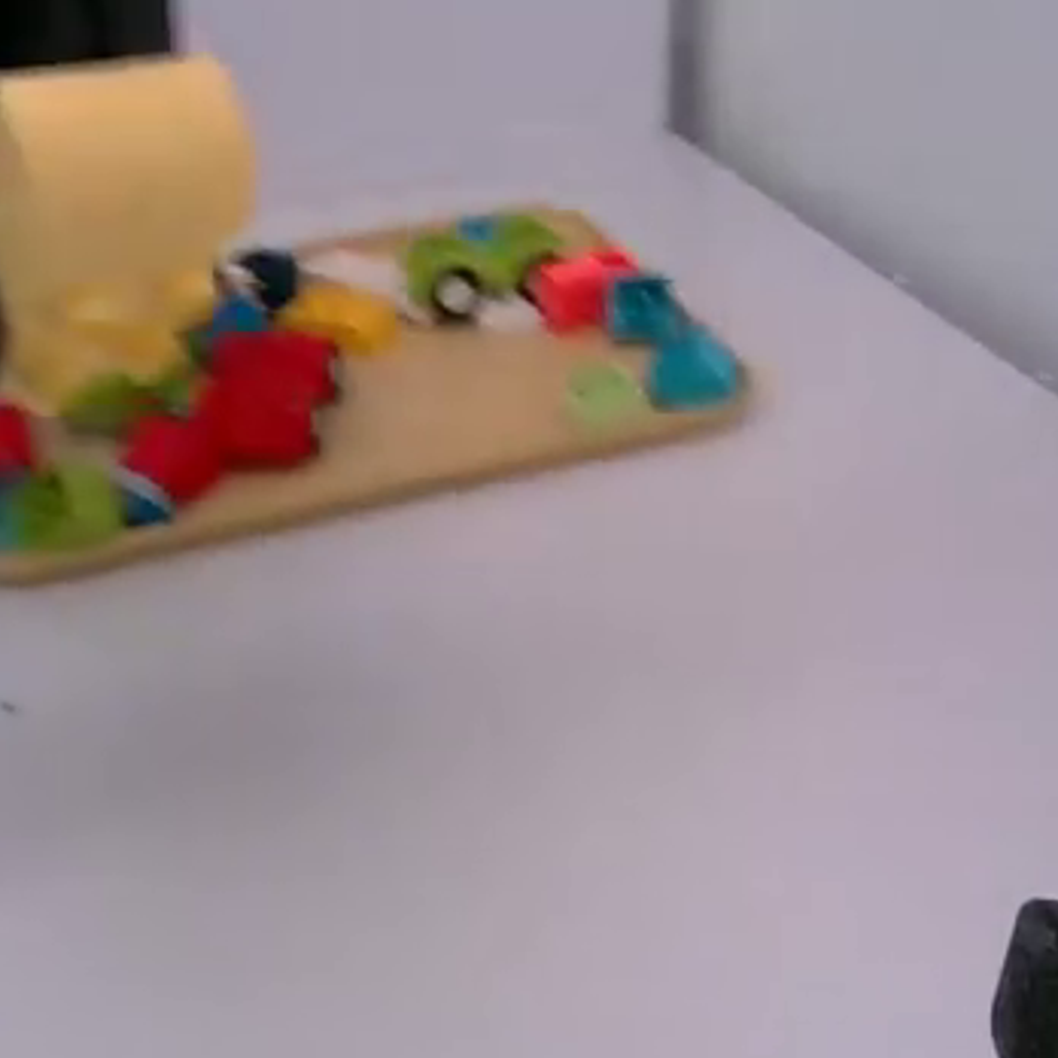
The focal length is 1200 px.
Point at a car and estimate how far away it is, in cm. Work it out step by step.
Position in the image: (472, 266)
Edges: (409, 292), (557, 235)
Apparent size = √((557 − 409)² + (292 − 235)²) = 159 px
Real size ≈ 8.9 cm
Distance from the camera = focal length × real size / apparent size = 1200 × 8.9 / 159 = 67.2 cm
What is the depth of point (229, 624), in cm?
46.7
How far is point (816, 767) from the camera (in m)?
0.388
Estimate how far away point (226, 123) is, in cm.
15.4
